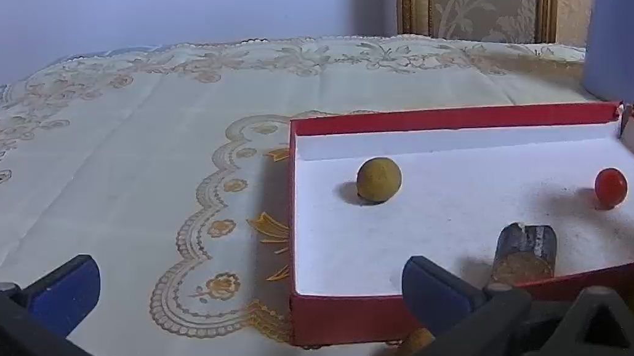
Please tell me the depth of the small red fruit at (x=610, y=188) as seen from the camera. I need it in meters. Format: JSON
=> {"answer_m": 0.248}
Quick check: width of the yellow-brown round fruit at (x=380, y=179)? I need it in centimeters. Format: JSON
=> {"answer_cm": 3.2}
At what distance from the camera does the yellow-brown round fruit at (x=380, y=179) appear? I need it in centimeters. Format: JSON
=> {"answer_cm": 29.0}
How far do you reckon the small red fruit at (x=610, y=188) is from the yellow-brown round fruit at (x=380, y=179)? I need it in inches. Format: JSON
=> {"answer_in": 6.8}
